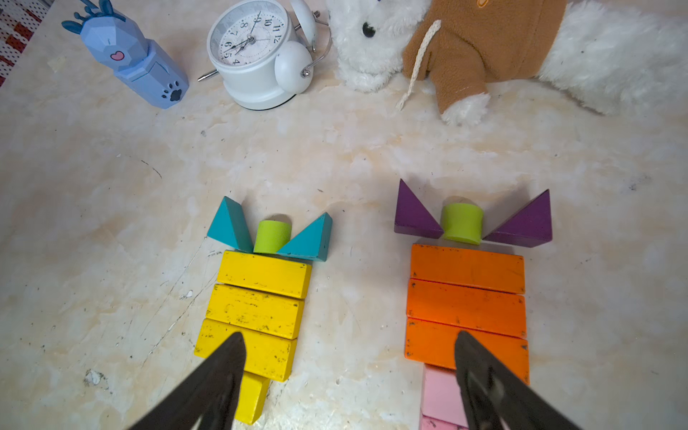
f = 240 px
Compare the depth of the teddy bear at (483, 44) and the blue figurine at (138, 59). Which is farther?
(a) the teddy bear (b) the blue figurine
b
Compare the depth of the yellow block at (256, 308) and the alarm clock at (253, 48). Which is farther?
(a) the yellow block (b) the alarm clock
b
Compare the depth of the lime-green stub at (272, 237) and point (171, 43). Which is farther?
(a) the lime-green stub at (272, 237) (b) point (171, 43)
b
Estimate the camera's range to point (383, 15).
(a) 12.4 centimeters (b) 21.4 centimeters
b
